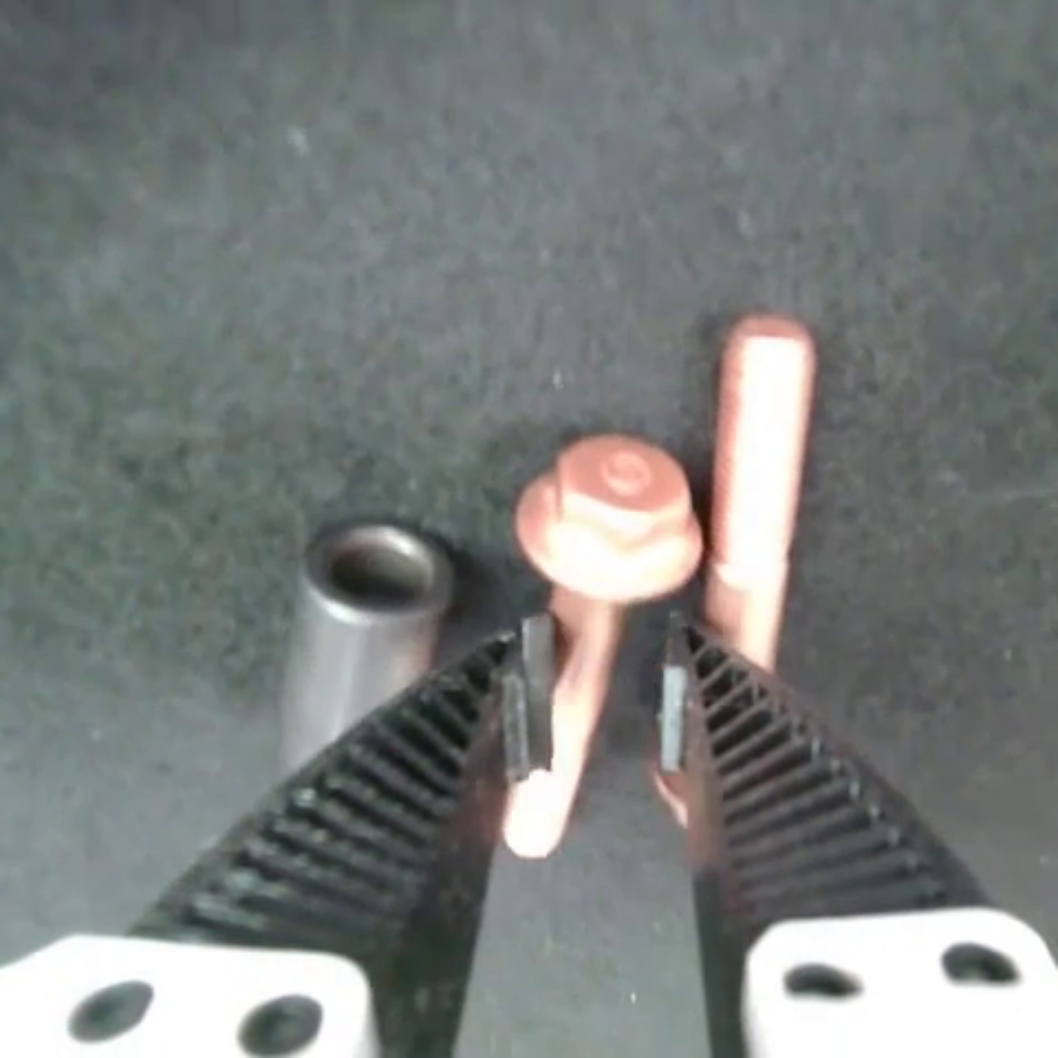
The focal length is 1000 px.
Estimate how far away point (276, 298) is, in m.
0.108
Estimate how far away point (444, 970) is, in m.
0.093
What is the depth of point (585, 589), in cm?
12.1
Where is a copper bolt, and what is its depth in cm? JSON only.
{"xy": [607, 523], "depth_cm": 11.6}
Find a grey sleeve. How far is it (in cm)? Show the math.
Pixel: (364, 631)
Edges: (291, 640), (430, 660)
Span in the image = √((430 - 291)² + (660 - 640)²) = 140 px
Physical span ≈ 1.7 cm
Distance from the camera = focal length · physical span / span in the image = 1000 · 1.7 / 140 = 12.1 cm
